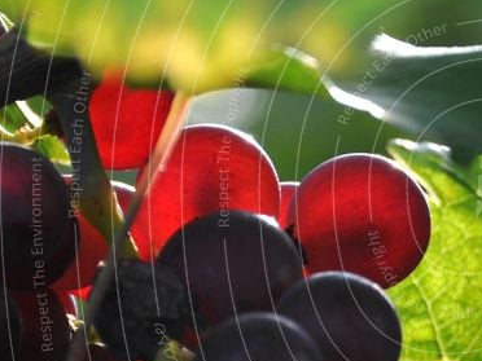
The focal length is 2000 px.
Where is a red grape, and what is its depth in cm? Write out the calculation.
Pixel: (205, 183)
Opposite edges: (132, 227), (264, 152)
Size in pixels = sqrt((264 - 132)**2 + (227 - 152)**2) = 152 px
Real size ~ 1.7 cm
Distance from the camera = focal length * real size / size in pixels = 2000 * 1.7 / 152 = 22.4 cm
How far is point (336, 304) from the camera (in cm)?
21.3
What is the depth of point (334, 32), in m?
0.227
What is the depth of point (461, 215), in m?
0.278
